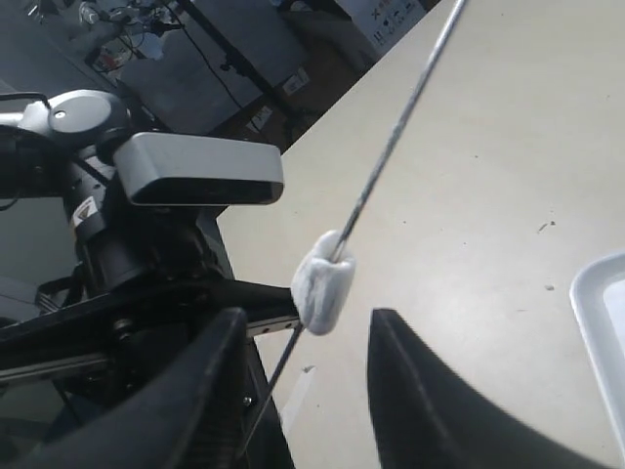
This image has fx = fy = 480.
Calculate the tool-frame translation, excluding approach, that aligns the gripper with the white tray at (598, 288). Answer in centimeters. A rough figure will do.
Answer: 21 centimeters to the right and 10 centimeters down
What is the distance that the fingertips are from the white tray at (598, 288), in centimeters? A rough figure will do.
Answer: 30 centimeters
